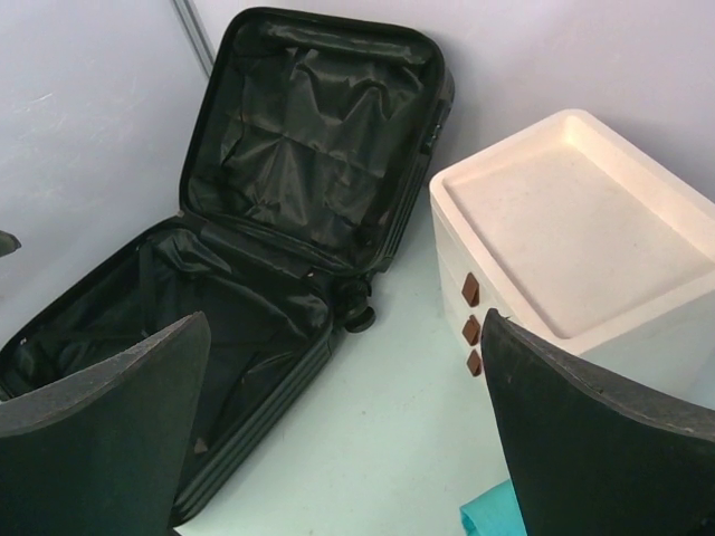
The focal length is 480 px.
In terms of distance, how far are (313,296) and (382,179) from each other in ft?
0.757

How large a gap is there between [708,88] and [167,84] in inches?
35.93

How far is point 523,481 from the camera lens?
0.114m

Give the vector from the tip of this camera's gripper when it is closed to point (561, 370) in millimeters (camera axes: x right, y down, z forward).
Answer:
(45, 3, -53)

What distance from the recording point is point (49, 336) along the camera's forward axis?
2.476 feet

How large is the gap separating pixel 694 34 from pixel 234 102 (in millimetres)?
693

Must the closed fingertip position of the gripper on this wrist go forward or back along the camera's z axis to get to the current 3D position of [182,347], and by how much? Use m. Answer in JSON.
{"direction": "back", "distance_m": 0.029}

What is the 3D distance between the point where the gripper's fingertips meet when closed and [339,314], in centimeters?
56.1

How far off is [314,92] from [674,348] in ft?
2.145

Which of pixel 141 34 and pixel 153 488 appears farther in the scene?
pixel 141 34

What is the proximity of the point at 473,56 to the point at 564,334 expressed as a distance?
0.485 meters

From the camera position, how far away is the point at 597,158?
53.5 cm

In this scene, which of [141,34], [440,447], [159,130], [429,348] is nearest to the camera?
[440,447]

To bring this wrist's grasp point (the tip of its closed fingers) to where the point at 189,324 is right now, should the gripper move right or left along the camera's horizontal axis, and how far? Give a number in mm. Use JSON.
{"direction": "left", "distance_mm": 41}

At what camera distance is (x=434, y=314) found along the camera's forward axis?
74.3 cm

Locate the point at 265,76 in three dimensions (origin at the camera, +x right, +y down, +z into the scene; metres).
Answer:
(-0.168, -0.348, 0.869)

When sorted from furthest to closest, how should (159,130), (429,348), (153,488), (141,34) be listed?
(159,130) > (141,34) > (429,348) > (153,488)

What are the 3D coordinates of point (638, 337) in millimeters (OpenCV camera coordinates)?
(232, 58, 399)

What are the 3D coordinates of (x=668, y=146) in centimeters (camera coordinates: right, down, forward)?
(42.6, -16.6, 66.2)

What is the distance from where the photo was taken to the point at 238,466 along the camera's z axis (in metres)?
0.611

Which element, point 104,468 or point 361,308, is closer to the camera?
point 104,468

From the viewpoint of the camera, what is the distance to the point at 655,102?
2.071 feet

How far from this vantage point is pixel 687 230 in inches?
17.45

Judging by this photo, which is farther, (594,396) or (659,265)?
(659,265)

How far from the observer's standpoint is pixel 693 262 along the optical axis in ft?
1.410

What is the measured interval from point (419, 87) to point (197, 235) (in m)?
0.444

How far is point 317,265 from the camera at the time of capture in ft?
2.426
